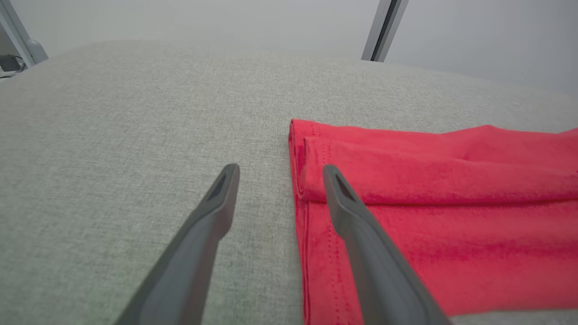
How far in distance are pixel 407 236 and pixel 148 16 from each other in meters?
0.750

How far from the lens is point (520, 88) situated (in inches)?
12.10

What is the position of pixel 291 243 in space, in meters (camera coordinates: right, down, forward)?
(0.001, 0.049, 0.122)

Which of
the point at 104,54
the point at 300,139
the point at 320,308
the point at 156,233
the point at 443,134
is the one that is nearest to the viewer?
the point at 320,308

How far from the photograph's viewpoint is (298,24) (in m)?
0.581

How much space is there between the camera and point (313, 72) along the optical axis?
0.283 meters

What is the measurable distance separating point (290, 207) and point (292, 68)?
0.212 metres

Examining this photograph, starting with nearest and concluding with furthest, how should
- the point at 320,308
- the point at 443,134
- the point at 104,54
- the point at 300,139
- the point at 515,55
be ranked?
the point at 320,308 → the point at 300,139 → the point at 443,134 → the point at 104,54 → the point at 515,55

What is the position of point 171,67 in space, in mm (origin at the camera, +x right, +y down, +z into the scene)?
(-143, -106, 265)

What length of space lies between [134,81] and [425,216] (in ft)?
0.961

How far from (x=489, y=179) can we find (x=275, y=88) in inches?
7.75

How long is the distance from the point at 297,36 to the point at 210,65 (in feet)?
1.331

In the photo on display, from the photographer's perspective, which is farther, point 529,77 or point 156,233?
point 529,77

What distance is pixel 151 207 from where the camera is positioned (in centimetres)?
12.9

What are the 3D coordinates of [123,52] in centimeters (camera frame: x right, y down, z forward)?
(-23.3, -14.2, 30.1)

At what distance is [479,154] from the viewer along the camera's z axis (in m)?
0.175

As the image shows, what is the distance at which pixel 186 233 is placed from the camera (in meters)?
0.069

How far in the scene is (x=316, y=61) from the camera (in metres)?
0.315

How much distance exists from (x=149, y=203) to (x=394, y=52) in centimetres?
70.9

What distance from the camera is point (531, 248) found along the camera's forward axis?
0.402 ft

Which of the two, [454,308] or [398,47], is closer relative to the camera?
[454,308]

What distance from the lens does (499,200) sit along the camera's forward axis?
13.7cm

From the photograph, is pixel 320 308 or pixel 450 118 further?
pixel 450 118
